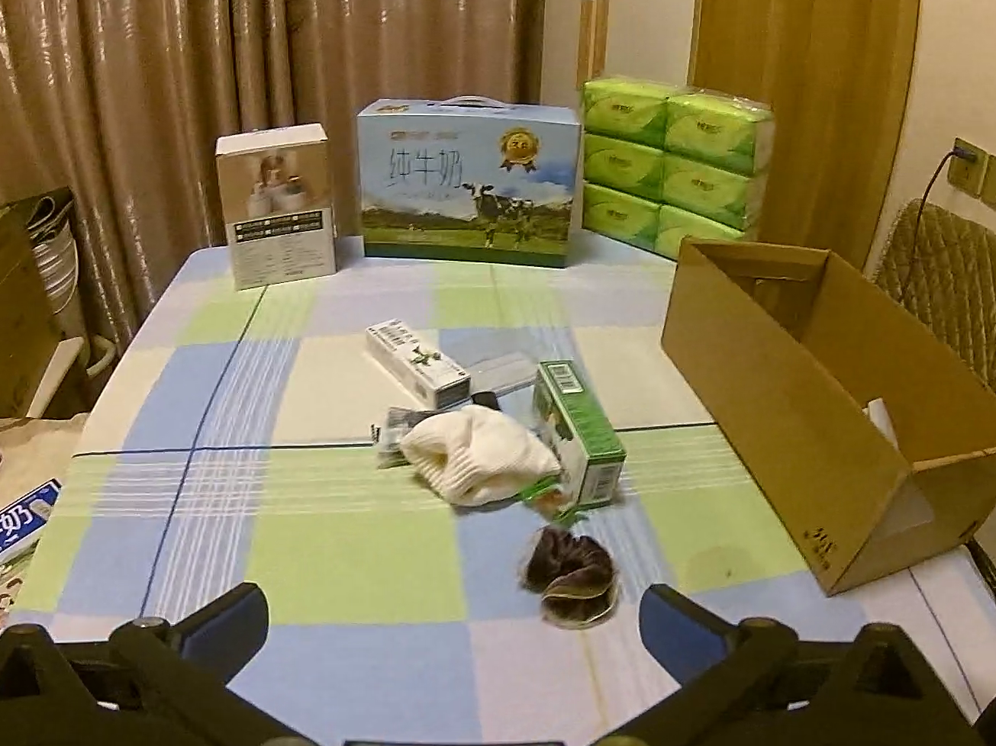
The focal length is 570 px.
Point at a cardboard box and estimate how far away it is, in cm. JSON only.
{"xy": [785, 342], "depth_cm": 37.0}
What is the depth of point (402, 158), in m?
0.641
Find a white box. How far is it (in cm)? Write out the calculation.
Location: (433, 377)
Edge pixels: (401, 384), (430, 347)
Size in pixels = √((430 − 401)² + (384 − 347)²) = 47 px
Actual size ≈ 4.4 cm
Distance = focal length × actual size / size in pixels = 570 × 4.4 / 47 = 53.4 cm
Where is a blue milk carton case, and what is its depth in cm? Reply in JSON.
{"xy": [463, 177], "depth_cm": 65.1}
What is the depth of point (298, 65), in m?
1.221
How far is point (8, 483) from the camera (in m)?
0.789
